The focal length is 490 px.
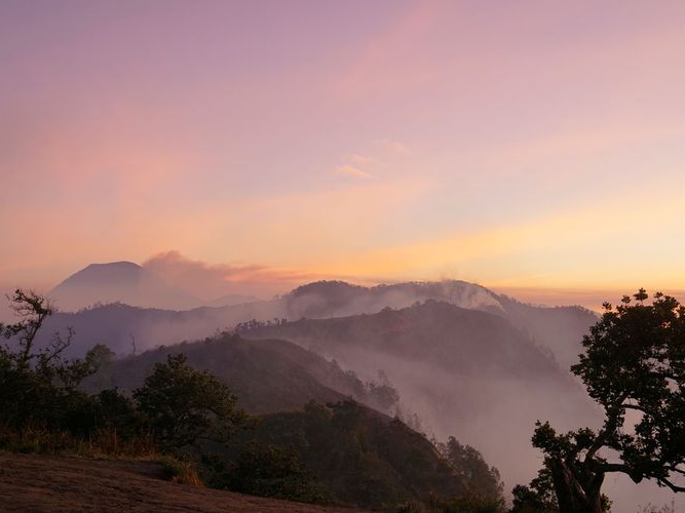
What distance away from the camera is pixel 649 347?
17489 millimetres

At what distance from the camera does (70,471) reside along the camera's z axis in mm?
9990

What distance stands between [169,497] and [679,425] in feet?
48.8

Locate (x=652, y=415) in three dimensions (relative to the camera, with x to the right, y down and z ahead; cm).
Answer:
(1000, 512, 1609)

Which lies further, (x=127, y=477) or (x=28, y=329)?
(x=28, y=329)

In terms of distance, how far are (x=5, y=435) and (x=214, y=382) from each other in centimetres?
2086

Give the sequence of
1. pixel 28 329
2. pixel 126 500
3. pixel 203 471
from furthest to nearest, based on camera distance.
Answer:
pixel 28 329
pixel 203 471
pixel 126 500

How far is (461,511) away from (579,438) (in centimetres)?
482

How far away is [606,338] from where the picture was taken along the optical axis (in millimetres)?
18130

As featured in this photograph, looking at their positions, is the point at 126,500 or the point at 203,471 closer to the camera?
the point at 126,500

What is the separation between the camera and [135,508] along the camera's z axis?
26.0ft

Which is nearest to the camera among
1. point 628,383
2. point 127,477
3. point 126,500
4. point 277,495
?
point 126,500

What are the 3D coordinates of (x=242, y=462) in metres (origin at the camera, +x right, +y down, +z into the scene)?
(-4.79, 9.84, 23.27)

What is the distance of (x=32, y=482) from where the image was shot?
8.53m

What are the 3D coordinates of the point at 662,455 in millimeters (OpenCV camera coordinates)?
(9885, 6142, 15402)

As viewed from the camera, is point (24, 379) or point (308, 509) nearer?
point (308, 509)

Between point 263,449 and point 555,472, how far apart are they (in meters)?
14.2

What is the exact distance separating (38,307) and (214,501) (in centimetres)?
3408

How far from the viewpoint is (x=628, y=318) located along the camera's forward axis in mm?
17722

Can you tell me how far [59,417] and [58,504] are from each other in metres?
15.2

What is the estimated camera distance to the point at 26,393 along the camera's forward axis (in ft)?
73.5

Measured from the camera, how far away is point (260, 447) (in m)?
24.4

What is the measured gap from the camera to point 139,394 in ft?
97.9
